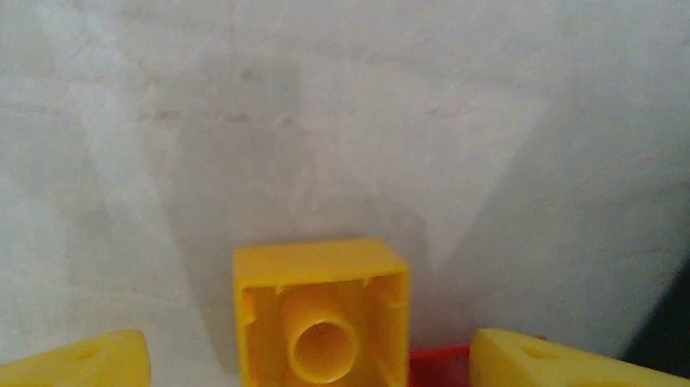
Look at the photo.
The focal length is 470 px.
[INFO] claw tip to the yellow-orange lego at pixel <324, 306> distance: 1.3 cm
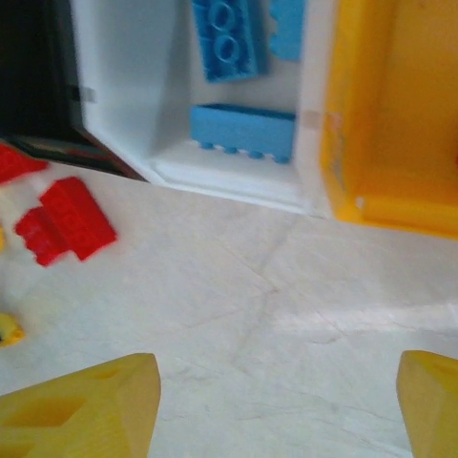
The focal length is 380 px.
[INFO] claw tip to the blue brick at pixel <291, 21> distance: 15.8 cm
